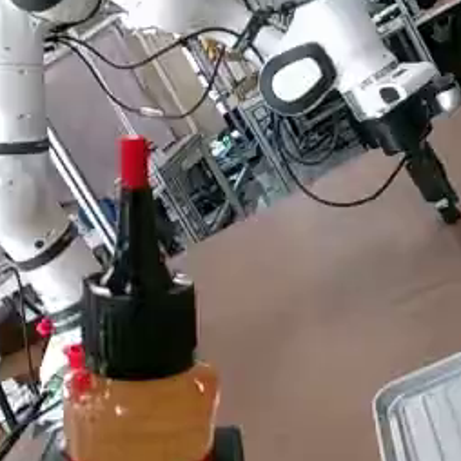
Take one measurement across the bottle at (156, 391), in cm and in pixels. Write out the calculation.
Physical size ≈ 2.7 cm
Edges: (66, 386), (217, 395)
Apparent size = √((217 - 66)² + (395 - 386)²) = 151 px
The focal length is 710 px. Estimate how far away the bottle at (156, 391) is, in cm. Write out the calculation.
Depth = focal length × physical size / apparent size = 710 × 2.7 / 151 = 12.7 cm
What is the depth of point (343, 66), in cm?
90.3
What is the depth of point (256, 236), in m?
1.490
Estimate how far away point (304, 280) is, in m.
1.090
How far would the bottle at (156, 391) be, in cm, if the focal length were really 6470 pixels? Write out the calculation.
Depth = focal length × physical size / apparent size = 6470 × 2.7 / 151 = 115.7 cm
